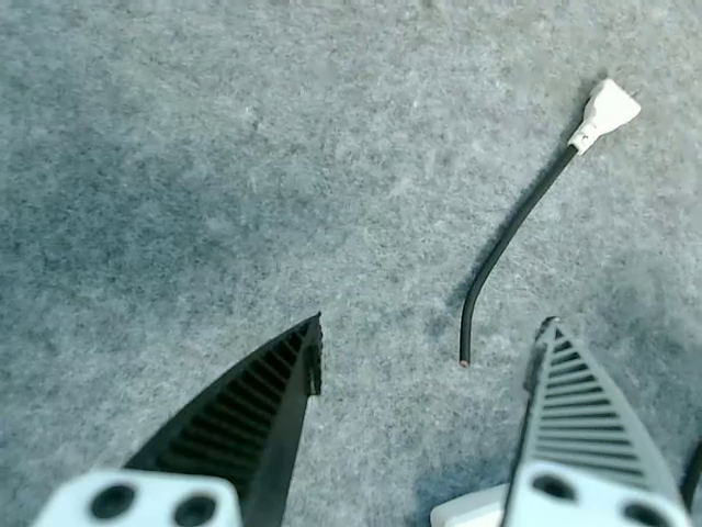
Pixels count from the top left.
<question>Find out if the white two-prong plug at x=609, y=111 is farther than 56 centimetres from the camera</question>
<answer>No</answer>
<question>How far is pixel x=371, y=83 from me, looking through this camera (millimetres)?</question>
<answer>287 millimetres</answer>
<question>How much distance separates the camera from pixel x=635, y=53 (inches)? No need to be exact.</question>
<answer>11 inches</answer>
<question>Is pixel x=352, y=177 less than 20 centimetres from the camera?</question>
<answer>No</answer>
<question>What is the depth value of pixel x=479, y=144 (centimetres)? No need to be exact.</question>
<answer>27 centimetres</answer>
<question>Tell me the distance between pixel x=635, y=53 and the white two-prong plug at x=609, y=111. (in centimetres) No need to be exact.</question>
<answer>5 centimetres</answer>
